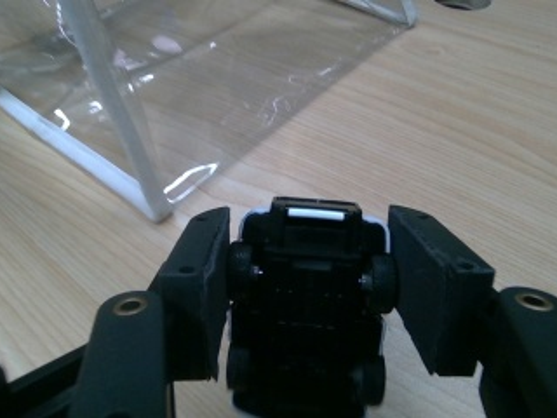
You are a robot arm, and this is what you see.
Query: If you measured from the camera, would the spot at 401,389 or the small black toy car at 305,288 be closer?
Result: the small black toy car at 305,288
Query: From where this photo was taken, how far away is the spot at 105,101?
Result: 142 mm
Query: Between the spot at 401,141 and the spot at 26,80, how much farther out is the latter?
Result: 36 mm
Query: What is the depth value of the spot at 343,190?
Result: 189 mm
Query: Is the spot at 84,246 more distant from the camera than 220 mm?
Result: no
Query: At what distance from the camera does the spot at 347,122 appear?
Result: 220 mm
Query: If I drew a straight line from the small black toy car at 305,288 to the spot at 26,80, how long would it be?
Result: 253 mm
